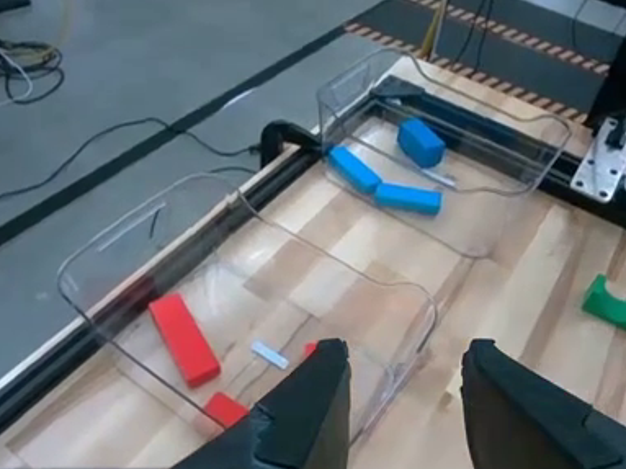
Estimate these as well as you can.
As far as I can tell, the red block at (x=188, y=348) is 45.3 cm from the camera.
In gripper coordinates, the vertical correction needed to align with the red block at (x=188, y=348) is 16.3 cm down.
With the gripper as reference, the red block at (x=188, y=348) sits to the left.
